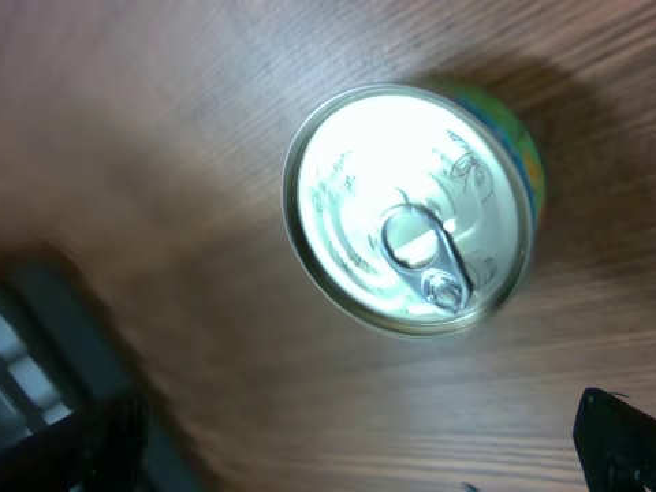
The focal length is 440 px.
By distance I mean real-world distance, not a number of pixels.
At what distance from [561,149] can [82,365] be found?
12.65 inches

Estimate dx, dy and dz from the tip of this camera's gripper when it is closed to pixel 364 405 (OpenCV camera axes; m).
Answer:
(0.011, 0.043, 0.121)

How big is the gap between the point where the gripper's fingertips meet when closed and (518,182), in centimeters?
6.5

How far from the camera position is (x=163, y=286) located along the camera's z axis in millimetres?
266

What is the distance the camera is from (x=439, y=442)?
0.198 metres

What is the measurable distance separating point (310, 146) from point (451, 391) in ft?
0.389

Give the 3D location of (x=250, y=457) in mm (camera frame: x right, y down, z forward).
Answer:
(-50, 140, 297)

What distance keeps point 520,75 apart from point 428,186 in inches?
1.68

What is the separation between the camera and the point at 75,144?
25.3 cm

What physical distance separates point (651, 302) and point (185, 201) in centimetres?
19.8

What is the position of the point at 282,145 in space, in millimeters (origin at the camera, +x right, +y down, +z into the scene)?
(-18, -40, 178)

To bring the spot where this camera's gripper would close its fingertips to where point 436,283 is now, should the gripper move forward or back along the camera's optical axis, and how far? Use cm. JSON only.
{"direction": "forward", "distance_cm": 3.3}

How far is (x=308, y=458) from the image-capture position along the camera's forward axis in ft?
0.856

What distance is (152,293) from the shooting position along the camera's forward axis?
275mm

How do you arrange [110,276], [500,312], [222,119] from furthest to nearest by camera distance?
[110,276], [222,119], [500,312]

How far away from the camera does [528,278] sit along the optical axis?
14.4 cm

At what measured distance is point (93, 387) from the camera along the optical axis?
315 millimetres

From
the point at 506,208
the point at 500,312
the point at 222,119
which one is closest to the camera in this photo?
the point at 506,208

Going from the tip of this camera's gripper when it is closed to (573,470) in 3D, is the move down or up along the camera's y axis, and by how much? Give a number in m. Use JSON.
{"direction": "down", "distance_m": 0.054}

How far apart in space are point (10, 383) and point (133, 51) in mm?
212

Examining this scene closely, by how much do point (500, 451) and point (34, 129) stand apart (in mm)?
302

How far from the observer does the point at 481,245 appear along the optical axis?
116 millimetres

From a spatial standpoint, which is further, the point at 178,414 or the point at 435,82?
the point at 178,414

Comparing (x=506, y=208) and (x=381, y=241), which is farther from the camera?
(x=381, y=241)

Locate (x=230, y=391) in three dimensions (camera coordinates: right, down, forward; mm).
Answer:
(-59, 89, 275)

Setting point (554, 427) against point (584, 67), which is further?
point (554, 427)

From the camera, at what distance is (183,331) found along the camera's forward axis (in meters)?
0.274
